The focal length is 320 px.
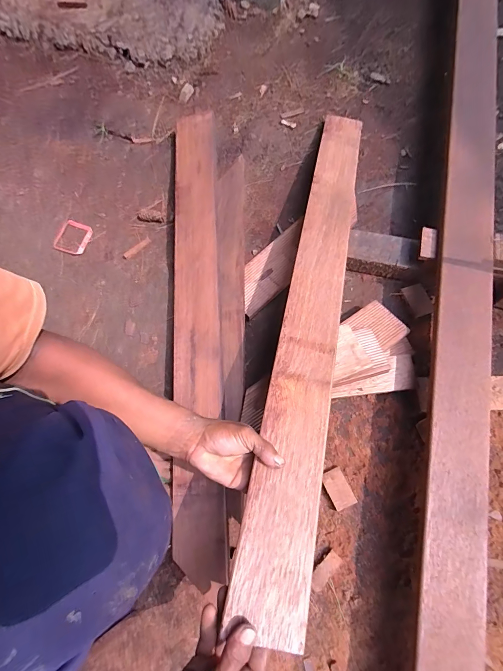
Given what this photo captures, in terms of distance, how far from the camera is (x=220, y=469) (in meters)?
0.379

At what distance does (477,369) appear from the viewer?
50.9 centimetres

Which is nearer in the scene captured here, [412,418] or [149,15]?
[412,418]

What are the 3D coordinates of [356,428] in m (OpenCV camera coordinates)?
(0.191, 0.177, 0.558)

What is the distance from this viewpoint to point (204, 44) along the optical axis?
952mm

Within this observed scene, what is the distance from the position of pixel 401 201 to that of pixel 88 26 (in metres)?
0.916

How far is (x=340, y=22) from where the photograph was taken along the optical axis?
3.346ft

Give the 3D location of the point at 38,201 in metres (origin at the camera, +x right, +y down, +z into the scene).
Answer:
(-0.487, -0.284, 0.816)

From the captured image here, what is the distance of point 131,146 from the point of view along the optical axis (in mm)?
871

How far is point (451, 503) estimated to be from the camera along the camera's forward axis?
0.422 m

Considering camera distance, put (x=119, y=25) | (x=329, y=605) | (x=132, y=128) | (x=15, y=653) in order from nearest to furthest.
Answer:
(x=15, y=653) < (x=329, y=605) < (x=132, y=128) < (x=119, y=25)

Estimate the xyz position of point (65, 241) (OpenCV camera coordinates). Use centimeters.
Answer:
(-39.9, -18.1, 74.9)

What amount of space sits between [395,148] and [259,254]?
428mm

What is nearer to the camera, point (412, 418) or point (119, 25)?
point (412, 418)

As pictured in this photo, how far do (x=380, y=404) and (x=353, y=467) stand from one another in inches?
4.92

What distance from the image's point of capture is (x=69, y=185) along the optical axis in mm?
834

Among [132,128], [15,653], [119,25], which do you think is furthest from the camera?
[119,25]

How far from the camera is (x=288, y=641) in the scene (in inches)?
10.75

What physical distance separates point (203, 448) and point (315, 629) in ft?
1.149

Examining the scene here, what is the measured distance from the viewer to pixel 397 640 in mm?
414

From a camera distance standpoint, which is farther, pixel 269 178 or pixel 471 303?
pixel 269 178

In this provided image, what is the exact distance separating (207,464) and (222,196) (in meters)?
0.556

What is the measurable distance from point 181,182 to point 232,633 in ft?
2.548
